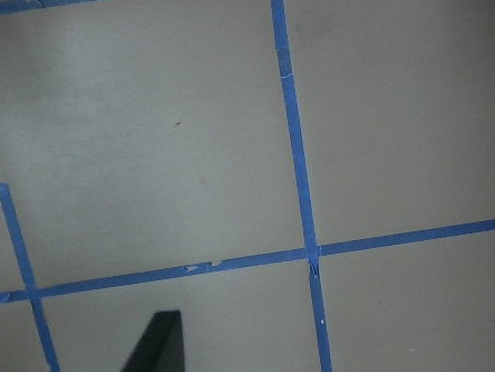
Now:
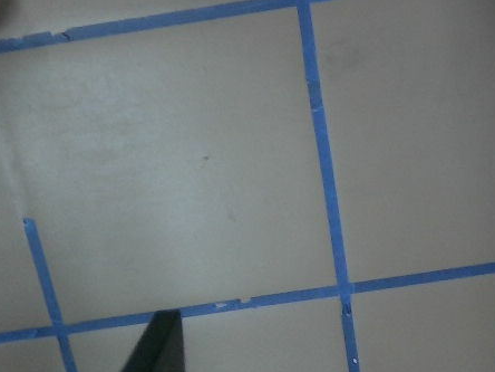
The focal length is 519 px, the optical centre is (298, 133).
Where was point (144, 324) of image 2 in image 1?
[117, 287]
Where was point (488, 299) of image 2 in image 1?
[450, 261]
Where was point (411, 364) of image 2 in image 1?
[377, 325]
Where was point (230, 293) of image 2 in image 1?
[201, 256]
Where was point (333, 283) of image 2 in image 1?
[301, 246]
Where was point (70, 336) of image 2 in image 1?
[44, 300]
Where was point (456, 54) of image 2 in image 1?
[420, 24]
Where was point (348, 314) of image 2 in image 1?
[316, 276]
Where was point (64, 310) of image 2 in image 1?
[37, 273]
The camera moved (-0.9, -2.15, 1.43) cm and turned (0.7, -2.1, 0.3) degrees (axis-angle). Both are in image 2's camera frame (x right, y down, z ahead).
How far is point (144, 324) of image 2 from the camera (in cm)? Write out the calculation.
Match in image 1: (117, 287)
Lens distortion: small
Without the rotation = (117, 287) rotated by (-0.7, 2.1, -0.3) degrees = (138, 293)
Parallax in y = 293 − 324 = -31 px
Pixels from centre = 293 − 133 = 160 px
Depth = (focal length × move down − pixels from centre × move ahead) ÷ parallax = (519 × (-2.15) − 160 × 1.43) ÷ (-31) = (-1115.85 − 228.8) ÷ (-31) = -1344.65 ÷ (-31) = 43.4 cm
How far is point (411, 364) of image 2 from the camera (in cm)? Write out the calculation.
Match in image 1: (377, 325)
Lens distortion: small
Without the rotation = (377, 325) rotated by (-0.7, 2.1, -0.3) degrees = (398, 333)
Parallax in y = 333 − 364 = -31 px
Pixels from centre = 333 − 133 = 200 px
Depth = (focal length × move down − pixels from centre × move ahead) ÷ parallax = (519 × (-2.15) − 200 × 1.43) ÷ (-31) = (-1115.85 − 286) ÷ (-31) = -1401.85 ÷ (-31) = 45.2 cm
